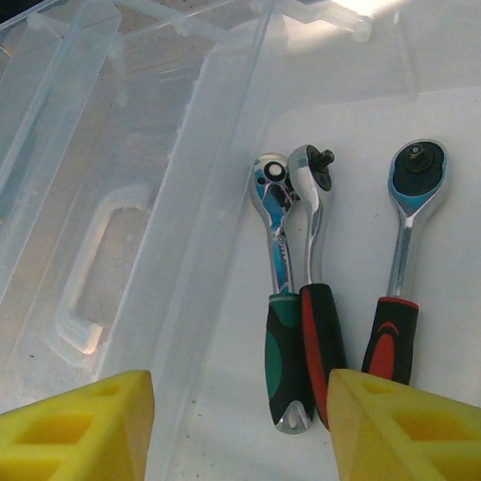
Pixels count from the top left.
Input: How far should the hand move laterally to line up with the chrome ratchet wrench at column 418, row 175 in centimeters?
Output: Right: 8.9 cm.
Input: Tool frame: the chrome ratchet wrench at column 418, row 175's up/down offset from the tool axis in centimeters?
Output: Up: 1.7 cm.
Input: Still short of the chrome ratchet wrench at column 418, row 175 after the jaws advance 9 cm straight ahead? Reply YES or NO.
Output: YES.
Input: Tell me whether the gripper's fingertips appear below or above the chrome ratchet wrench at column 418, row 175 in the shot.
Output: Below.
